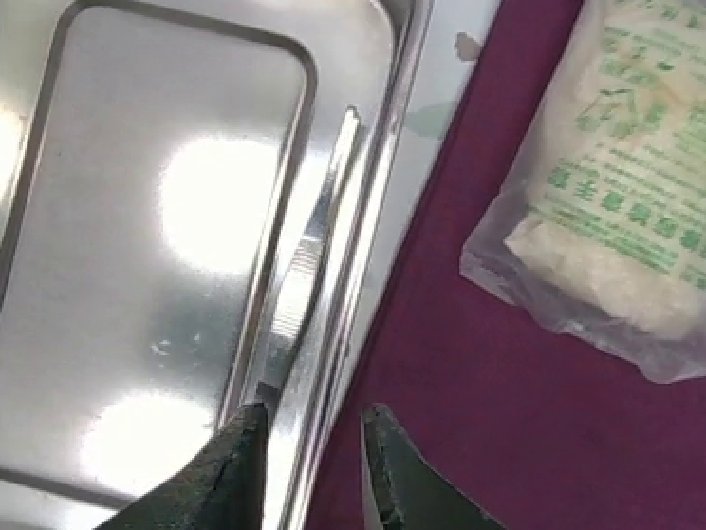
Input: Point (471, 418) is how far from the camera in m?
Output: 0.250 m
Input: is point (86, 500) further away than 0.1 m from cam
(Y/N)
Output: Y
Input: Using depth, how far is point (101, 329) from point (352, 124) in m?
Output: 0.113 m
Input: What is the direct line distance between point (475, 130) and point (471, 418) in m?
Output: 0.098 m
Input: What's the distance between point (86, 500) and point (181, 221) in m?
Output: 0.103 m
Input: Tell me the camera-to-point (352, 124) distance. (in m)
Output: 0.259 m
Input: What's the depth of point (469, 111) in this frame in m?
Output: 0.255 m
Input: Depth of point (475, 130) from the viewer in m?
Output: 0.255 m
